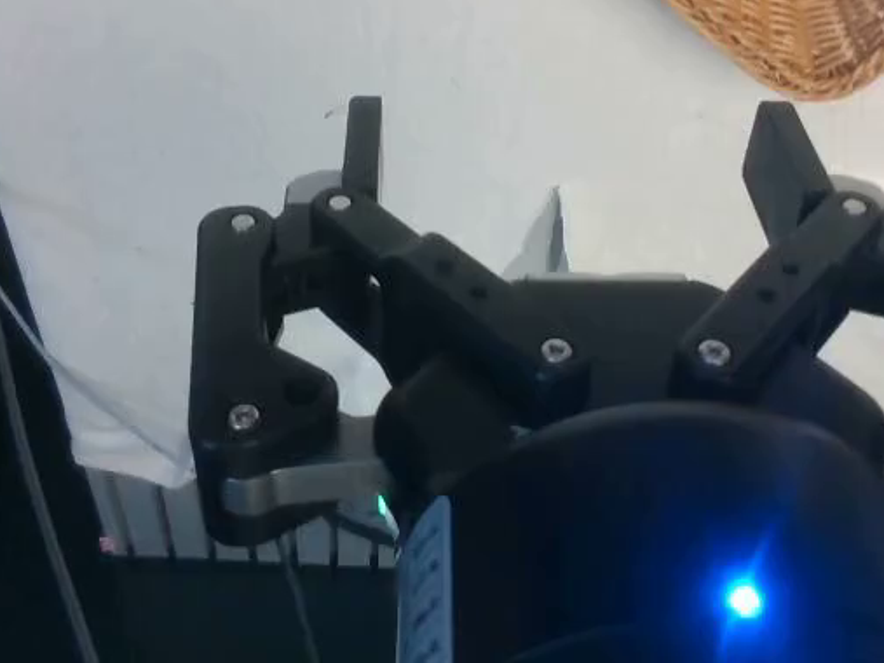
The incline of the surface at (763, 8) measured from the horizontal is 68 degrees.
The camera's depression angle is 40 degrees.
